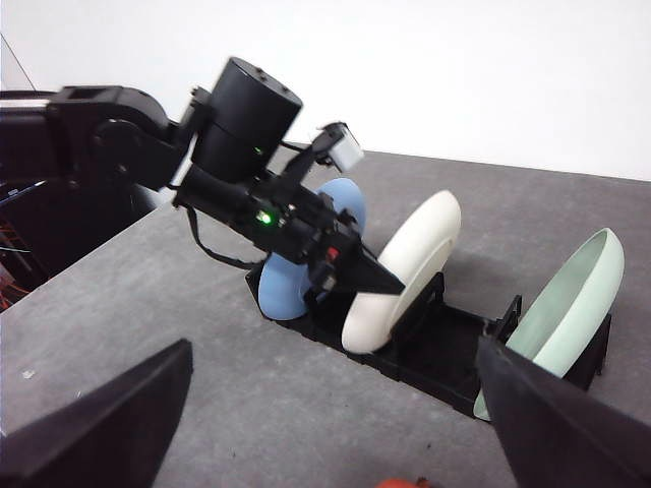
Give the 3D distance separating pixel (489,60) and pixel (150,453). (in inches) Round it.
30
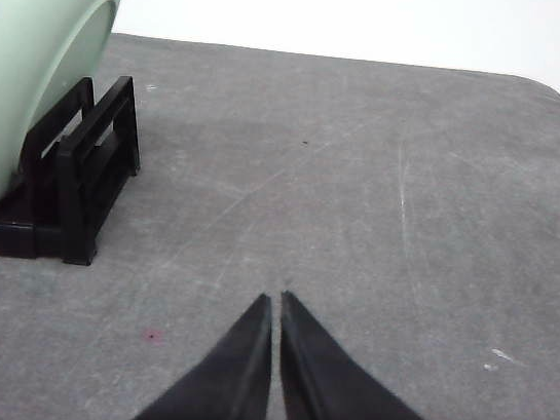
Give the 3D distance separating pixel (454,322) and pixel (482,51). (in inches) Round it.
21
